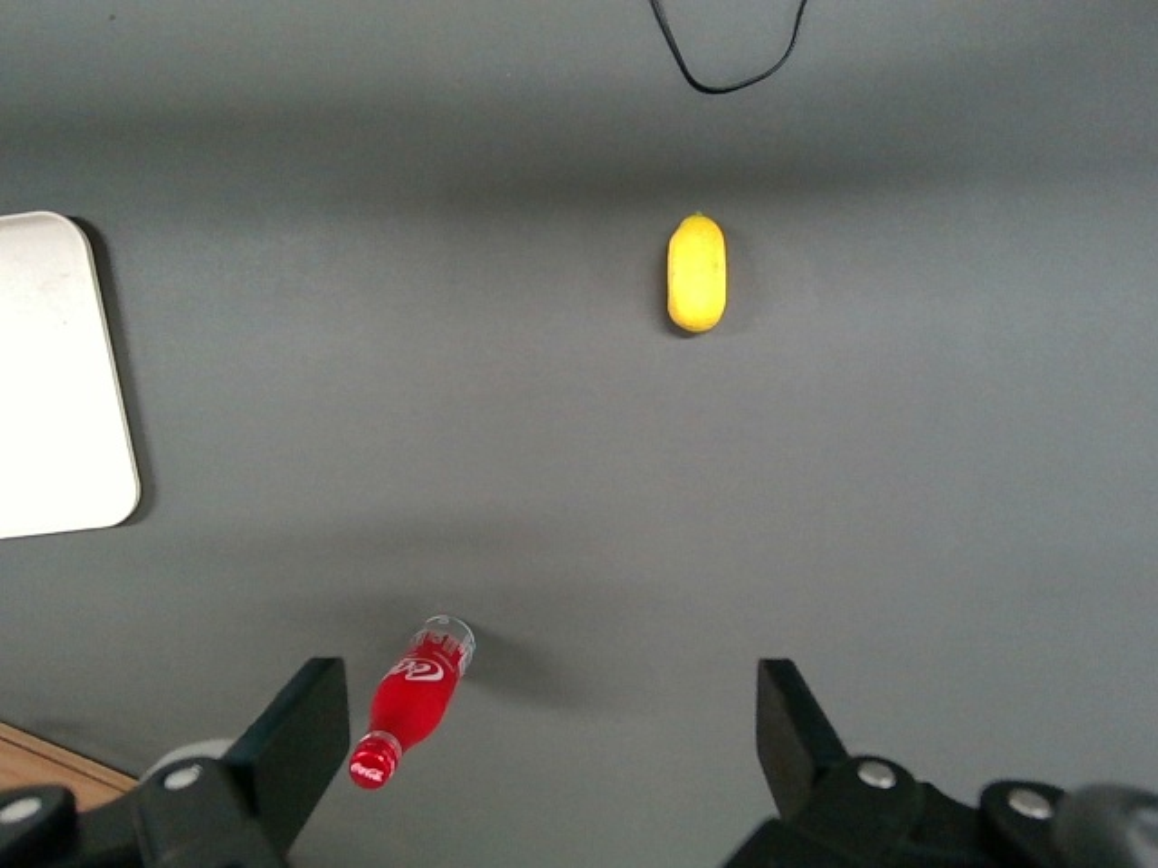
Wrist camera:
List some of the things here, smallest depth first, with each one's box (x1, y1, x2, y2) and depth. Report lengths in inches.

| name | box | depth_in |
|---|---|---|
| red soda bottle | [349, 615, 476, 788] | 19.1 |
| yellow oblong object | [668, 213, 727, 333] | 20.0 |

